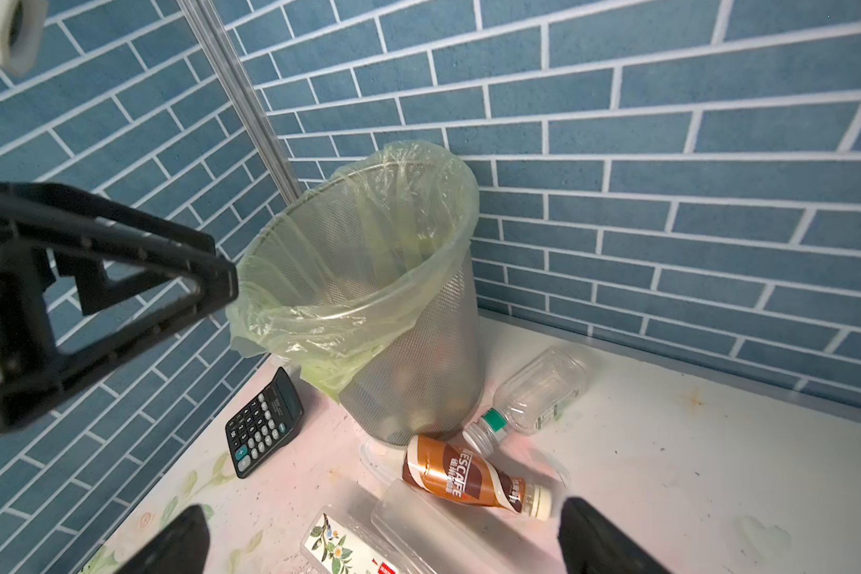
Edge to edge, the black calculator at (263, 420) spans 14.3 centimeters.
